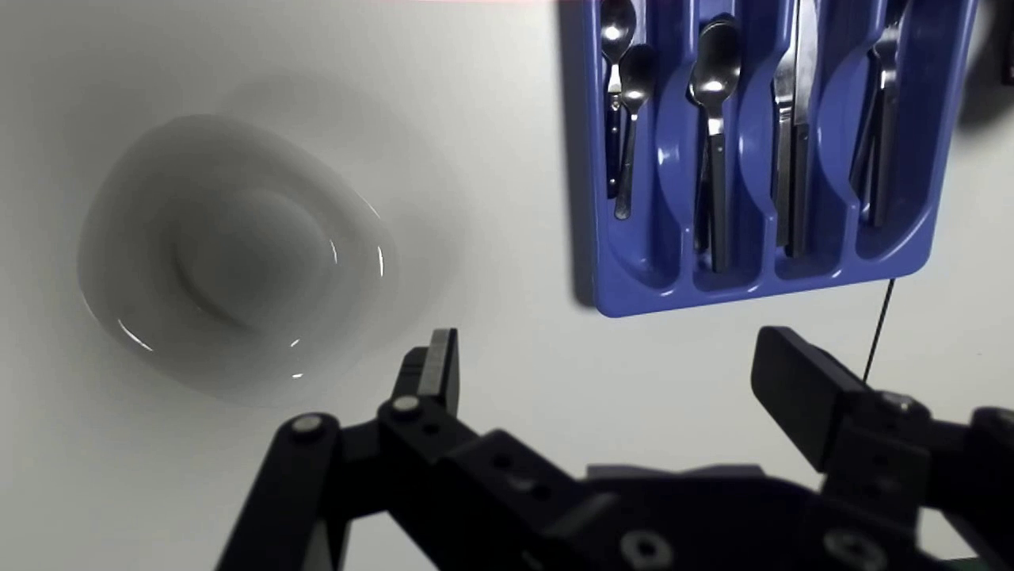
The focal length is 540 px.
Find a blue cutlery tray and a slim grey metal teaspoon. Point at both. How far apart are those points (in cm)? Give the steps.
Blue cutlery tray: at (645, 306), depth: about 43.6 cm
Slim grey metal teaspoon: at (630, 126), depth: about 42.3 cm
Difference in the image plane: about 14.2 cm
Depth difference = 43.6 - 42.3 = 1.3 cm
Total distance = sqrt(difference in the image plane^2 + depth difference^2) = sqrt(14.2^2 + 1.3^2) = 14.3 cm
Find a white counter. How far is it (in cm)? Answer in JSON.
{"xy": [507, 197], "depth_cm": 44.2}
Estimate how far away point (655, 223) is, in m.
0.453
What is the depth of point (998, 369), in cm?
57.0
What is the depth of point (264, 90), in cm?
39.3
